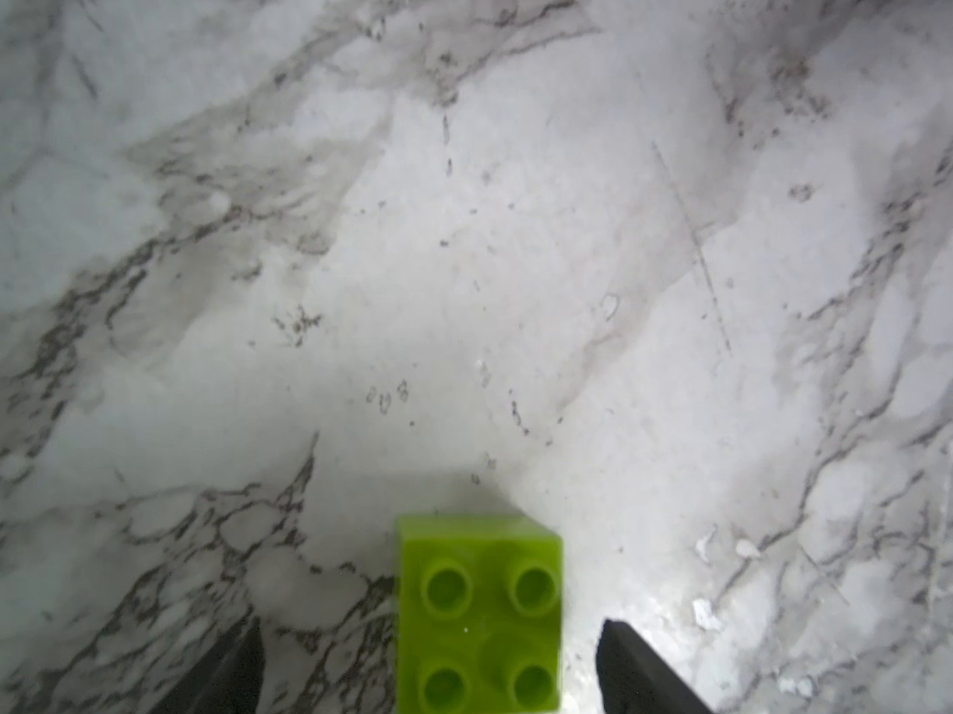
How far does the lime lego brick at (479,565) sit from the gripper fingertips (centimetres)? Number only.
2.2

